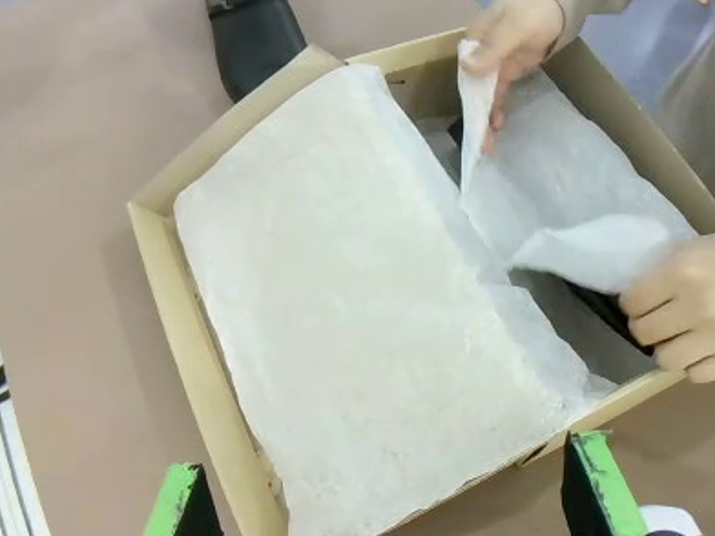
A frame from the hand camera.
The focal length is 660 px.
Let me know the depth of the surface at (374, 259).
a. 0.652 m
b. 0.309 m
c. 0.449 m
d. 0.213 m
c
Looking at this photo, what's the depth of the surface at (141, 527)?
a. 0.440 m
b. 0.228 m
a
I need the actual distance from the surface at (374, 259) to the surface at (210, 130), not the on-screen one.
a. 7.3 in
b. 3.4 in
a
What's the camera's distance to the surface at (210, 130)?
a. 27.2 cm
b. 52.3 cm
b
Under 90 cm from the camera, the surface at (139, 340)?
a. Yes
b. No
a
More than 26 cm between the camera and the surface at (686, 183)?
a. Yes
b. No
a
